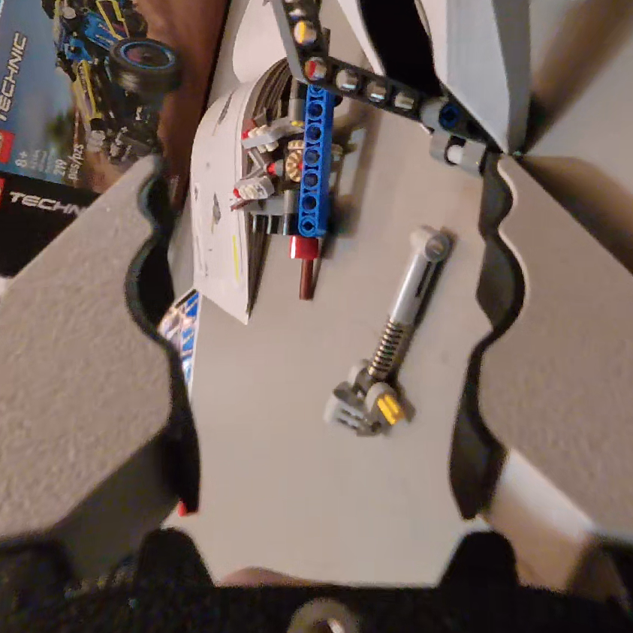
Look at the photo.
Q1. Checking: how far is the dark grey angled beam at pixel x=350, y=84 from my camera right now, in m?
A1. about 0.130 metres

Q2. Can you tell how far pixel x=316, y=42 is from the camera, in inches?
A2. about 4.9 inches

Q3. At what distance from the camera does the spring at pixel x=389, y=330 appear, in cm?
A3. about 17.0 centimetres

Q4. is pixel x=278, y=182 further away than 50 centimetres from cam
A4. no

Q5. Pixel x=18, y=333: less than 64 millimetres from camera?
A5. no

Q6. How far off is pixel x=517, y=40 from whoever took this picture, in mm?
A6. about 116 millimetres

